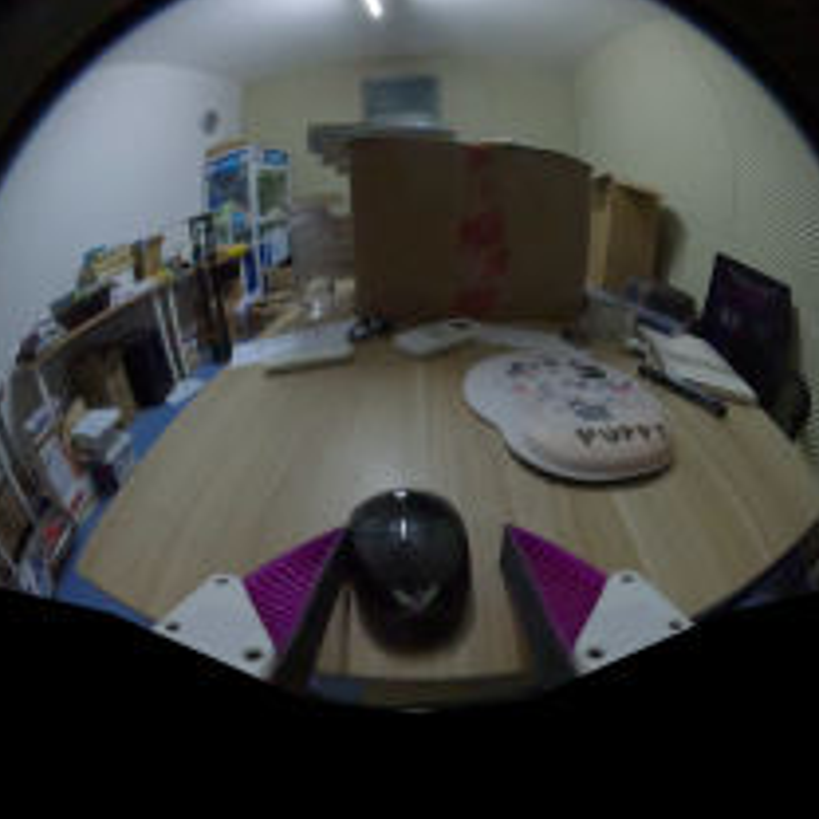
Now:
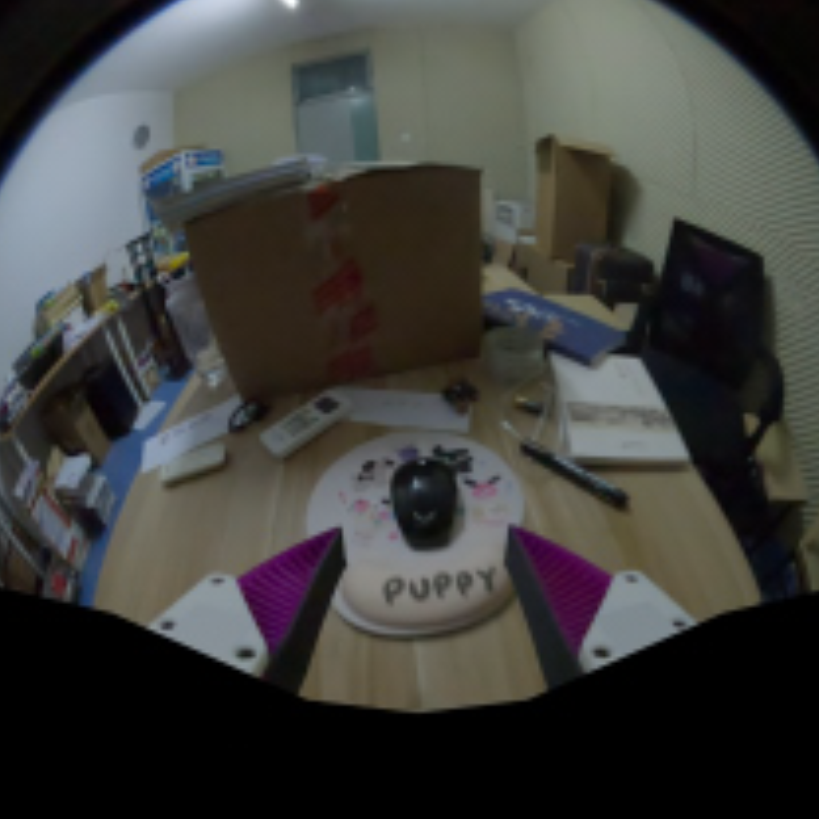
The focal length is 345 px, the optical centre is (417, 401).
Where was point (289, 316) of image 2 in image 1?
[432, 244]
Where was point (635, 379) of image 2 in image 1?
[707, 350]
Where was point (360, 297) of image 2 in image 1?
[496, 241]
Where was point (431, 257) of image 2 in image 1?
[555, 222]
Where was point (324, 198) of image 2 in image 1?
[480, 154]
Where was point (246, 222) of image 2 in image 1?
[411, 154]
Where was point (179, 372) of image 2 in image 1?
[222, 356]
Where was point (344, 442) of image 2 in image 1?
[483, 353]
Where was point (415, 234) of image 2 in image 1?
[545, 200]
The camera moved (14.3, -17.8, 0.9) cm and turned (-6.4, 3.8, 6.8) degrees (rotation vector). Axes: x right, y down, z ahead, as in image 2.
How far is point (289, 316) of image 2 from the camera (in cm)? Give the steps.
Same point in image 1: (432, 244)
Lens distortion: too large to triangulate
Estimated depth ~ 45.9 cm
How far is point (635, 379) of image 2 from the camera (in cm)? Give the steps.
Same point in image 1: (707, 350)
Lens distortion: too large to triangulate
Estimated depth ~ 47.6 cm
